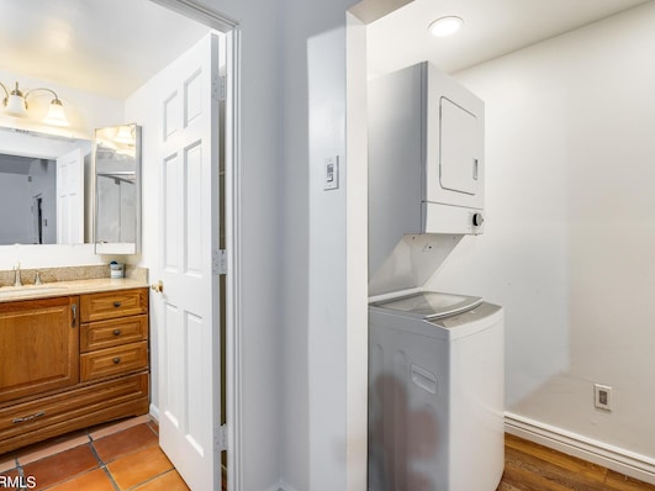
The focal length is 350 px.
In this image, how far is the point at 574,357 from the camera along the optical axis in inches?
75.3

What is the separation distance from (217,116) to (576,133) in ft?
6.28

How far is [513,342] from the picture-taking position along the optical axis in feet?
7.04

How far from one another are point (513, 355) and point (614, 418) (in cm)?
55

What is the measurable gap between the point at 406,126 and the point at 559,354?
160cm

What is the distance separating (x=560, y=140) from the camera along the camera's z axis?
1.95 meters

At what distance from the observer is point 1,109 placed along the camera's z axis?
250cm

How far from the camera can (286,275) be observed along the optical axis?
62.1 inches

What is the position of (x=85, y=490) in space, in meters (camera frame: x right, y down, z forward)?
(-1.19, 1.21, 1.80)

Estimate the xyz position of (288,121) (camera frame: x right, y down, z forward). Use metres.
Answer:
(-0.17, -0.55, 1.55)

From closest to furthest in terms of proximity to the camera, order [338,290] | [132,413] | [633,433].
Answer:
1. [338,290]
2. [633,433]
3. [132,413]

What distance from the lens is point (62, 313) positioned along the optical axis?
2217 millimetres

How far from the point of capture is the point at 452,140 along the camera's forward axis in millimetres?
1580

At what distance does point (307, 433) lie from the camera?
1476 millimetres

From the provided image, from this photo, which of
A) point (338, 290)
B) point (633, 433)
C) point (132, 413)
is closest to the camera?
point (338, 290)

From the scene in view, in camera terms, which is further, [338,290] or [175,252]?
[175,252]

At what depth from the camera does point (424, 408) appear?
1.40 m

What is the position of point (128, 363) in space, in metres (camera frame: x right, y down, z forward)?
(-1.37, 0.81, 2.49)

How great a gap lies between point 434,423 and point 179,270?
1.34 metres

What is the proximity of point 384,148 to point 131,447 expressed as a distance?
226 centimetres

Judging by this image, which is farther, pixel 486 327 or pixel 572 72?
pixel 572 72

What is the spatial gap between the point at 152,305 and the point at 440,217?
82.6 inches

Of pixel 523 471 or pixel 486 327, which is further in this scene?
pixel 523 471
